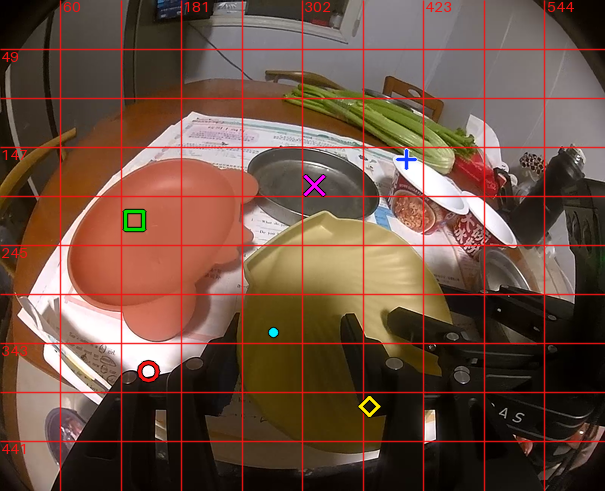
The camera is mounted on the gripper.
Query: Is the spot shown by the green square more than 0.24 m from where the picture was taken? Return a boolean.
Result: false
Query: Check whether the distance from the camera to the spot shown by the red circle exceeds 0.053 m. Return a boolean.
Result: true
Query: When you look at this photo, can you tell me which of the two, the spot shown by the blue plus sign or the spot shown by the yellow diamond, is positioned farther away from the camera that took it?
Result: spot shown by the blue plus sign
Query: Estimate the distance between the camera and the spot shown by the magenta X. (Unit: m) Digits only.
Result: 0.25
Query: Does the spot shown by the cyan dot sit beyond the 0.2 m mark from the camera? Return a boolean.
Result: false
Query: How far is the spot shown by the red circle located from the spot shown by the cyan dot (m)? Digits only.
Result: 0.09
